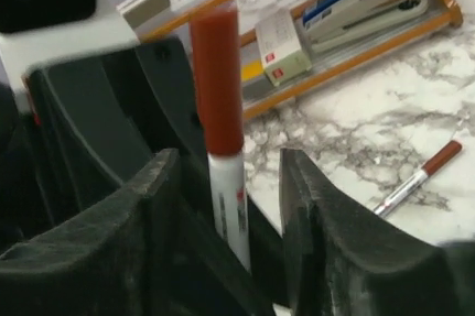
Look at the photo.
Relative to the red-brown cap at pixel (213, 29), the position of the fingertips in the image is lower.
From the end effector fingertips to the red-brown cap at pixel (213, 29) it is 52mm.
